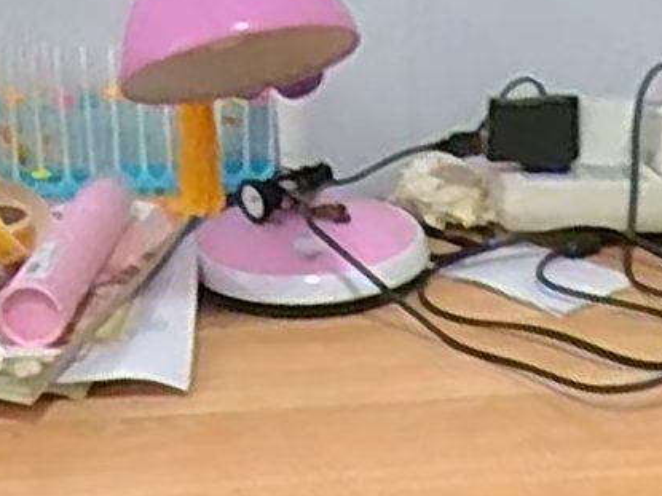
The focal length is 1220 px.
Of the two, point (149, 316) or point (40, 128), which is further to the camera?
point (40, 128)

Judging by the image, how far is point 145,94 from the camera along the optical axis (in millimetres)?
555

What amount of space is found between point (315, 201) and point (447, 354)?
0.142m

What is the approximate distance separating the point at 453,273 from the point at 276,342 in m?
0.132

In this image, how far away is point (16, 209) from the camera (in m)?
0.726

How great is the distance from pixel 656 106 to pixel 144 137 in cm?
32.8

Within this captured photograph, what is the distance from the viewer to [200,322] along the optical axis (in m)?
0.661

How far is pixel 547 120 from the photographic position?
30.15 inches

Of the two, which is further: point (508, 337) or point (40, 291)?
point (508, 337)

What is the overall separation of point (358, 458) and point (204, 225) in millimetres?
252

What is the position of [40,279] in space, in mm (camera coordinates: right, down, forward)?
(-146, 16, 605)

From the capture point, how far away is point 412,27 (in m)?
0.850

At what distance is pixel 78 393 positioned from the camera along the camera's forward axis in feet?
1.982

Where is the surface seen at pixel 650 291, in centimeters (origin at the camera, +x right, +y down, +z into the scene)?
(18.2, 2.4, 71.1)

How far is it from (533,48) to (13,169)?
0.368 metres

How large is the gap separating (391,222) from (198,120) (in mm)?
167

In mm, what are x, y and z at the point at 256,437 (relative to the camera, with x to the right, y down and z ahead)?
(-35, 88, 565)

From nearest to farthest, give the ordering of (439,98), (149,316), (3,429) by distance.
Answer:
(3,429) → (149,316) → (439,98)

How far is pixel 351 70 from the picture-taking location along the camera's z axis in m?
0.854

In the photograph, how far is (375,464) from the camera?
539 mm

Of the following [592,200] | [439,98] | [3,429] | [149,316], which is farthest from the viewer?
[439,98]

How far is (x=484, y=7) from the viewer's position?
2.775ft

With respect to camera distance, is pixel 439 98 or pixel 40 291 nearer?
pixel 40 291
